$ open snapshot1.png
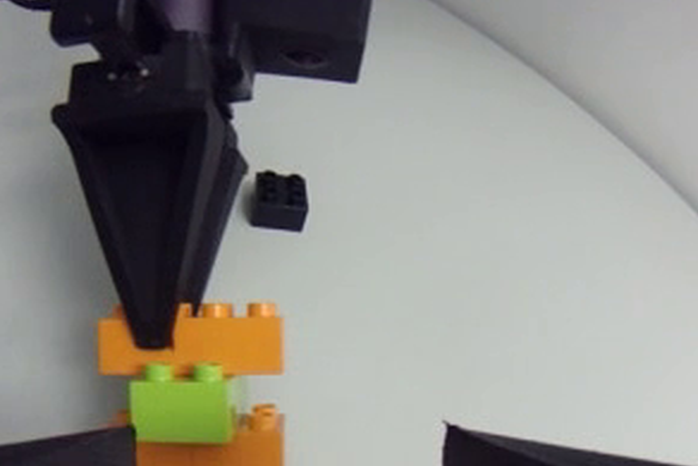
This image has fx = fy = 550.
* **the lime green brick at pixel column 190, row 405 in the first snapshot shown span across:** 21 mm.
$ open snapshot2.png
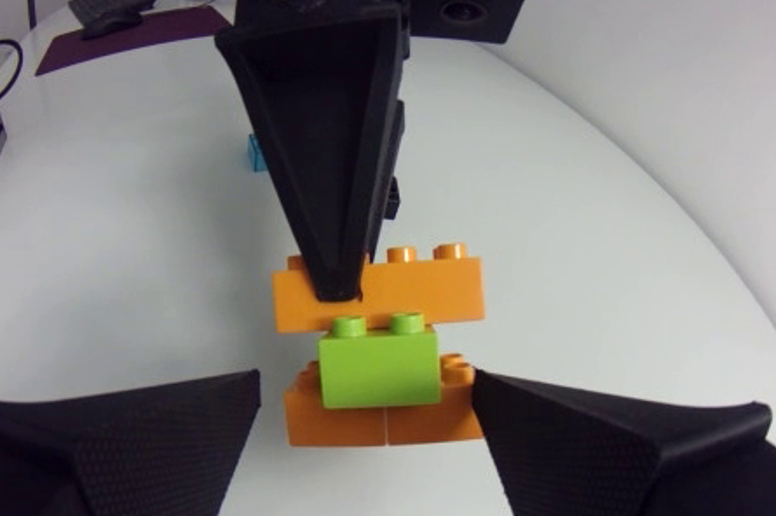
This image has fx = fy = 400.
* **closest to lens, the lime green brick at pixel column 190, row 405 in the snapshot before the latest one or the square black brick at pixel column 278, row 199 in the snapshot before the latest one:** The lime green brick.
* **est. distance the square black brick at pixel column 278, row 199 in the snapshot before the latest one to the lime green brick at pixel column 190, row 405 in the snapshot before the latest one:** 180 mm.
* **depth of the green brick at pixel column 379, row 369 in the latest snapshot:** 104 mm.
